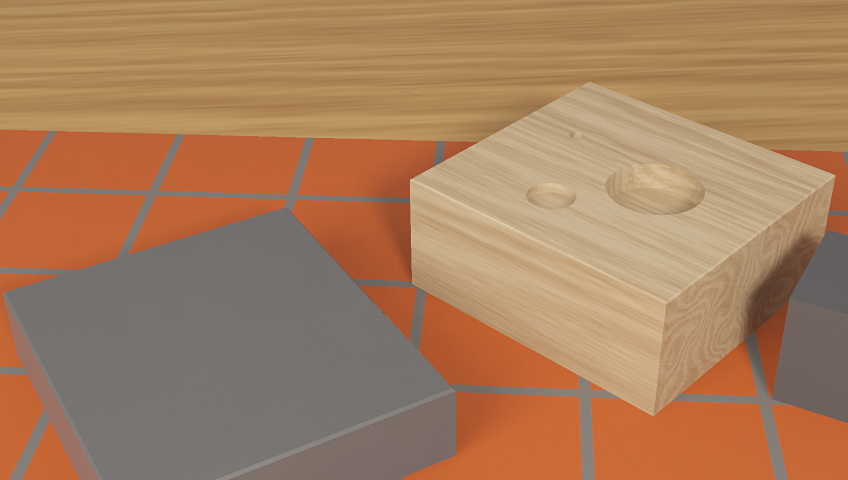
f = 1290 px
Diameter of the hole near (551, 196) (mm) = 15
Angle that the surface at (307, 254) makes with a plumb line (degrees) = 90
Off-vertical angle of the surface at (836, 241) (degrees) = 90
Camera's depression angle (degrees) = 34
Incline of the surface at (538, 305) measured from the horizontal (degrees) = 90
